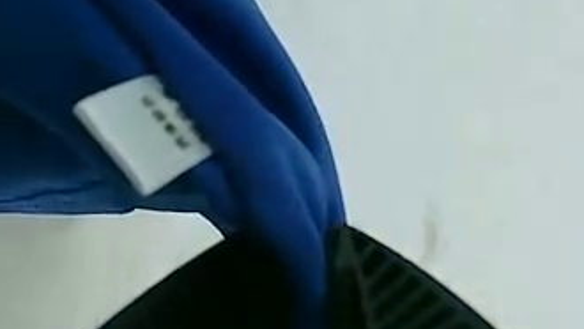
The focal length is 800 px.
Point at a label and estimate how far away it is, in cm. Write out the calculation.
Position in the image: (142, 130)
Edge pixels: (110, 88), (179, 175)
Span in pixels = √((179 - 110)² + (175 - 88)²) = 111 px
True span ≈ 1.7 cm
Distance from the camera = focal length · true span / span in pixels = 800 · 1.7 / 111 = 12.3 cm
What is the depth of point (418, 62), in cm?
25.9
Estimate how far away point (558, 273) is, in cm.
28.1
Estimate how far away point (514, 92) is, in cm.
27.2
